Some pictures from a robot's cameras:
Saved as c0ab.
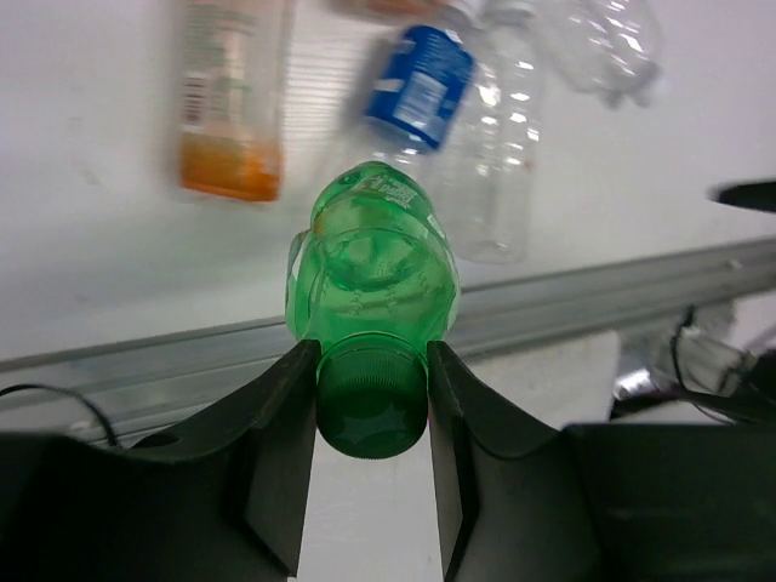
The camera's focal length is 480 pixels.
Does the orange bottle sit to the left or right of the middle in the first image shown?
Left
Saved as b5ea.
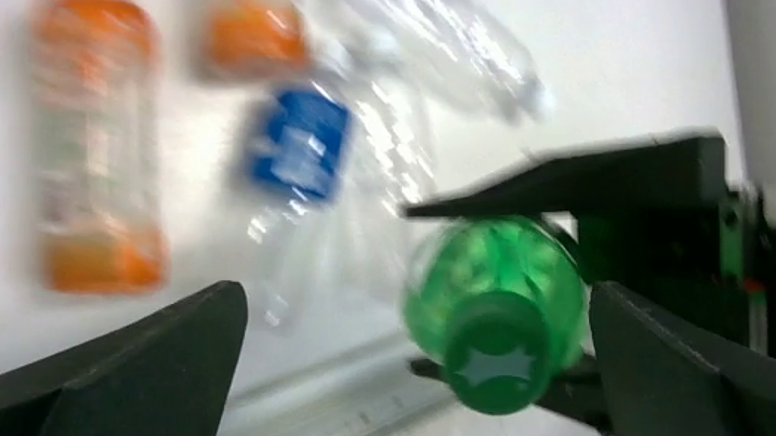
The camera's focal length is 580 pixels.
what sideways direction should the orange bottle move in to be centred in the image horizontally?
Right
